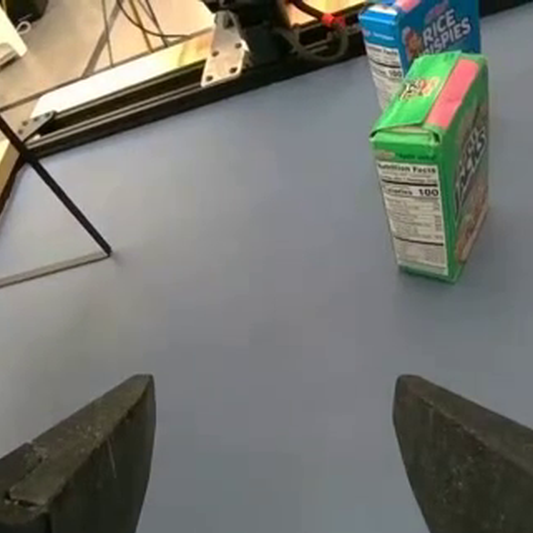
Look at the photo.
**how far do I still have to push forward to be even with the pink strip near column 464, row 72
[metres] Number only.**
0.220

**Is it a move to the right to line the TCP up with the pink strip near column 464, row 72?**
Yes.

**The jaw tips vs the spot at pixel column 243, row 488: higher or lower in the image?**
Higher.

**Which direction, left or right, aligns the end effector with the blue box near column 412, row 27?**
right

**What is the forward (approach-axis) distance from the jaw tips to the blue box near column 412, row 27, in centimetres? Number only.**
30.9

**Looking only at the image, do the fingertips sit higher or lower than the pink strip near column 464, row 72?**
Lower.

